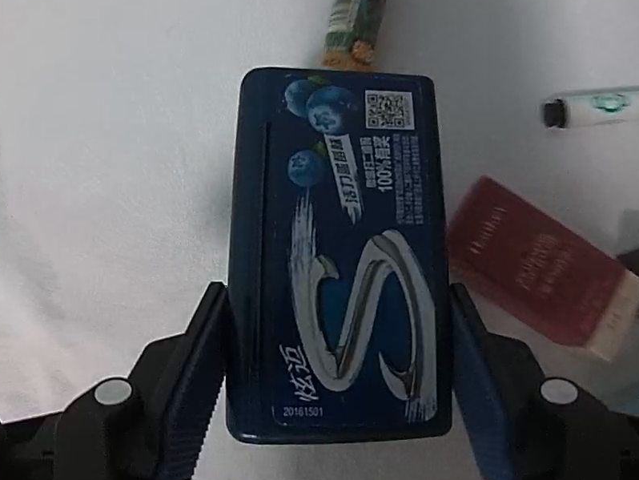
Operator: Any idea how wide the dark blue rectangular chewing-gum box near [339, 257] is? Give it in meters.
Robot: Around 0.049m
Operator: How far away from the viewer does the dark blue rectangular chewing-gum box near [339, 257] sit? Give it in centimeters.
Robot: Around 10.6cm
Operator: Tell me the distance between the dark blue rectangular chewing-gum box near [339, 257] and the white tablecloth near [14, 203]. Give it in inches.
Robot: Around 6.0in
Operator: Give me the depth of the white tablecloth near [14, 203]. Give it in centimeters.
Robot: Around 17.6cm
